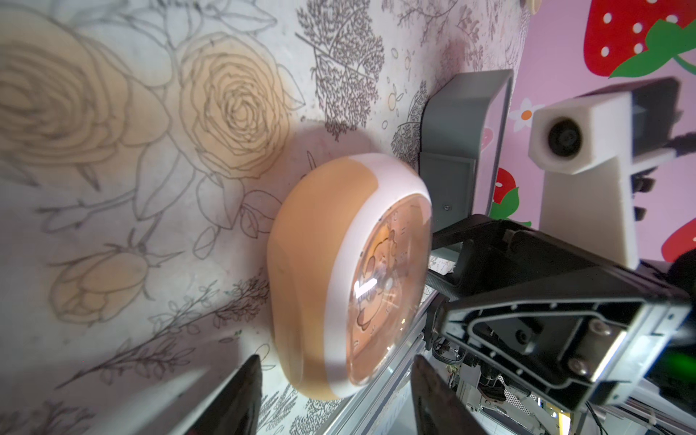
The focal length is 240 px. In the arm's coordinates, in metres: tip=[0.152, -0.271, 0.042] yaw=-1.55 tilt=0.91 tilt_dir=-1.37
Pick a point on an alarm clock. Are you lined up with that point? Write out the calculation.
Alarm clock: at (349, 239)
Going straight down, the gripper lands at: (339, 363)
Gap right in the image ≈ -0.001 m
Gap up in the image ≈ 0.050 m
Image right, in the arm's axes = (cos(yaw), sin(yaw)) = (cos(-1.55), sin(-1.55)) = (0.021, -1.000)
Image up, in the arm's axes = (-sin(yaw), cos(yaw)) = (1.000, 0.021)
Move = gap right · image right + gap up · image up = -0.001 · (0.021, -1.000) + 0.050 · (1.000, 0.021) = (0.050, 0.002) m
New position = tip + move = (0.152, -0.271) + (0.050, 0.002) = (0.202, -0.269) m
Distance to move = √(0.050² + 0.002²) = 0.050 m
Lined up (within 0.02 m)? 0.050 ≥ 0.02, so no
